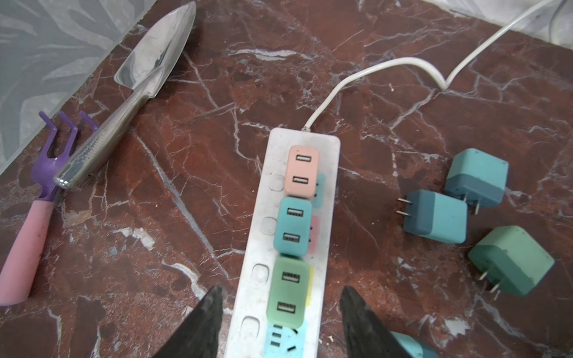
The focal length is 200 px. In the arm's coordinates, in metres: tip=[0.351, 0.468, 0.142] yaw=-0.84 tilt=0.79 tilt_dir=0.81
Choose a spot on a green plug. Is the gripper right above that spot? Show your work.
Green plug: at (287, 293)
Spot straight below the gripper: (286, 281)
Gap right in the picture: about 0.002 m
Gap up in the picture: about -0.007 m
Picture right, in the arm's axes = (cos(yaw), sin(yaw)) = (cos(-0.84), sin(-0.84)) = (0.667, -0.745)
Picture up, in the arm's axes = (-sin(yaw), cos(yaw)) = (0.745, 0.667)
Move = gap right * picture right + gap up * picture up = 0.002 * (0.667, -0.745) + (-0.007) * (0.745, 0.667) = (-0.004, -0.006) m
New position = tip + move = (0.351, 0.468) + (-0.004, -0.006) = (0.347, 0.462) m
Length of the move = sqrt((-0.004)^2 + (-0.006)^2) = 0.007 m
Lined up (within 0.02 m)? 0.007 < 0.02, so yes
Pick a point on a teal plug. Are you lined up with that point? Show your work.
Teal plug: at (293, 225)
Spot straight below the gripper: (286, 281)
Gap right in the picture: about 0.006 m
Gap up in the picture: about 0.036 m
Picture right, in the arm's axes = (cos(yaw), sin(yaw)) = (cos(-0.84), sin(-0.84)) = (0.667, -0.745)
Picture up, in the arm's axes = (-sin(yaw), cos(yaw)) = (0.745, 0.667)
Move = gap right * picture right + gap up * picture up = 0.006 * (0.667, -0.745) + 0.036 * (0.745, 0.667) = (0.031, 0.020) m
New position = tip + move = (0.351, 0.468) + (0.031, 0.020) = (0.382, 0.488) m
Length of the move = sqrt(0.031^2 + 0.020^2) = 0.037 m
Lined up (within 0.02 m)? 0.037 >= 0.02, so no
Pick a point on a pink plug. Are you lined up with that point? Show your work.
Pink plug: at (302, 172)
Spot straight below the gripper: (286, 281)
Gap right in the picture: about 0.014 m
Gap up in the picture: about 0.077 m
Picture right, in the arm's axes = (cos(yaw), sin(yaw)) = (cos(-0.84), sin(-0.84)) = (0.667, -0.745)
Picture up, in the arm's axes = (-sin(yaw), cos(yaw)) = (0.745, 0.667)
Move = gap right * picture right + gap up * picture up = 0.014 * (0.667, -0.745) + 0.077 * (0.745, 0.667) = (0.067, 0.041) m
New position = tip + move = (0.351, 0.468) + (0.067, 0.041) = (0.418, 0.509) m
Length of the move = sqrt(0.067^2 + 0.041^2) = 0.079 m
Lined up (within 0.02 m)? 0.079 >= 0.02, so no
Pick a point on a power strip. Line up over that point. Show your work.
Power strip: at (257, 247)
Spot straight below the gripper: (286, 281)
Gap right in the picture: about -0.030 m
Gap up in the picture: about 0.022 m
Picture right, in the arm's axes = (cos(yaw), sin(yaw)) = (cos(-0.84), sin(-0.84)) = (0.667, -0.745)
Picture up, in the arm's axes = (-sin(yaw), cos(yaw)) = (0.745, 0.667)
Move = gap right * picture right + gap up * picture up = -0.030 * (0.667, -0.745) + 0.022 * (0.745, 0.667) = (-0.004, 0.037) m
New position = tip + move = (0.351, 0.468) + (-0.004, 0.037) = (0.347, 0.505) m
Length of the move = sqrt((-0.004)^2 + 0.037^2) = 0.037 m
Already lined up (within 0.02 m)? 0.037 >= 0.02, so no
